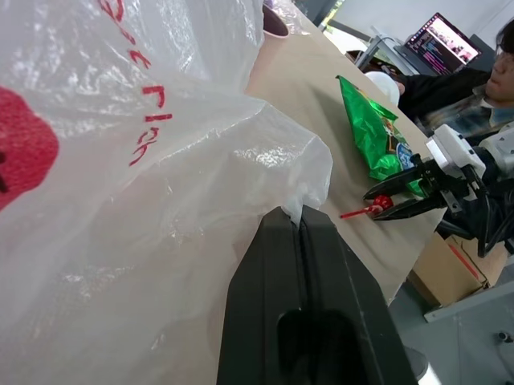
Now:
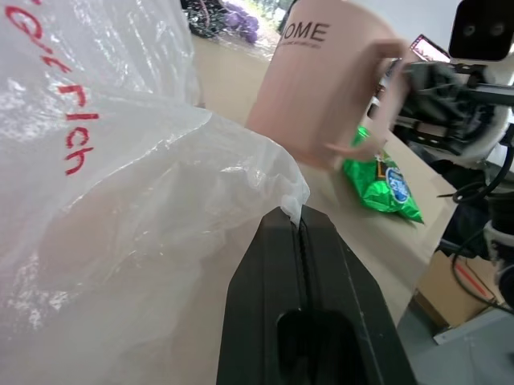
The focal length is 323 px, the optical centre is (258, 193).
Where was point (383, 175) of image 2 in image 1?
[393, 149]
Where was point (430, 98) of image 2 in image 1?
moved
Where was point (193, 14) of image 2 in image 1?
out of view
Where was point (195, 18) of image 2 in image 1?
out of view
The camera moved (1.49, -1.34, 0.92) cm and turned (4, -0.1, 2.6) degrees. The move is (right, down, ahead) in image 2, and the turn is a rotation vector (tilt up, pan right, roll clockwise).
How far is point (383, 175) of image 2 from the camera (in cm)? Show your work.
Match in image 1: (393, 149)
Lens distortion: small
Without the rotation = (393, 149) rotated by (-4, 0.1, -2.6) degrees = (391, 166)
Parallax in y = 166 - 175 = -9 px, too small to triangulate
Depth by eye ≈ 40.3 cm
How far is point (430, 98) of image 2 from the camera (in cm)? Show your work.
Match in image 1: it moved, so can't triangulate
Depth by eye ≈ 18.5 cm
